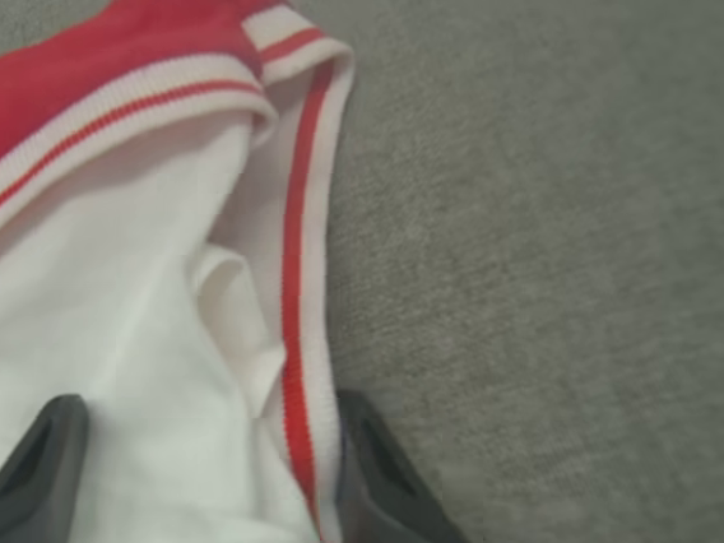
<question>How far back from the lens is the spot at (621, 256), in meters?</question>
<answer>0.102</answer>
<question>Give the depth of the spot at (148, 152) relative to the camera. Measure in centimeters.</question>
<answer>10.5</answer>
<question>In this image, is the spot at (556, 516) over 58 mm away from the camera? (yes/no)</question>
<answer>Yes.</answer>
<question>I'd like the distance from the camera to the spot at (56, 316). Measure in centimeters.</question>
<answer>9.7</answer>
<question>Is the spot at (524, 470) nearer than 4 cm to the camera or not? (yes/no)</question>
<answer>No.</answer>
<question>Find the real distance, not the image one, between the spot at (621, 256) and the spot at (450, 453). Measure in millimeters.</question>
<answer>38</answer>
